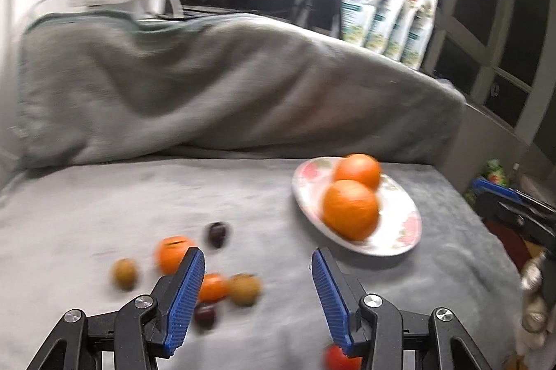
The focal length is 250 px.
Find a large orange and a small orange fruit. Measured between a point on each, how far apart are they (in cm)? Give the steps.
Large orange: at (350, 208), depth ≈ 23.4 cm
Small orange fruit: at (171, 251), depth ≈ 19.8 cm
Difference across the image ≈ 16.6 cm
Depth difference = 23.4 - 19.8 = 3.6 cm
Distance = √(difference across the image² + depth difference²) = √(16.6² + 3.6²) = 17.0 cm
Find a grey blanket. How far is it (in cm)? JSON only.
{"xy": [113, 86], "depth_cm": 26.6}
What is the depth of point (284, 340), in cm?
17.8
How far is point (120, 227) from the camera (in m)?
0.23
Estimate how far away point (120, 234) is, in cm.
22.5
